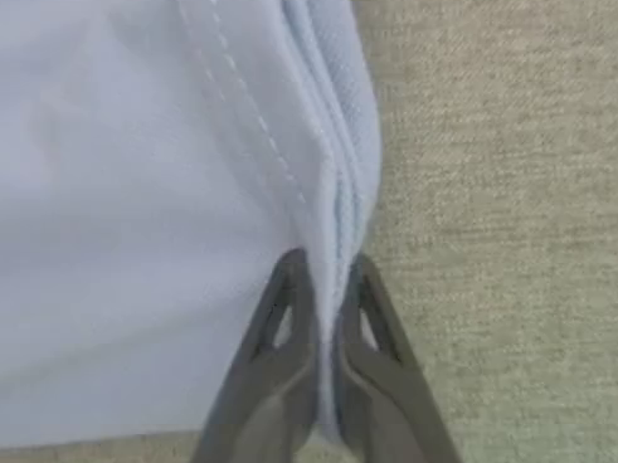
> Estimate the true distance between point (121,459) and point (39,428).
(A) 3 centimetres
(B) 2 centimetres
(B) 2 centimetres
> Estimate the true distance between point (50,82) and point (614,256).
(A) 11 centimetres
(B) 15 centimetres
(A) 11 centimetres
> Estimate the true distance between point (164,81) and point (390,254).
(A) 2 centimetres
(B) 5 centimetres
(B) 5 centimetres
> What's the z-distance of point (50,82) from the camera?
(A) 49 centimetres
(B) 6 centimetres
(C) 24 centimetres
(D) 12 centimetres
(D) 12 centimetres
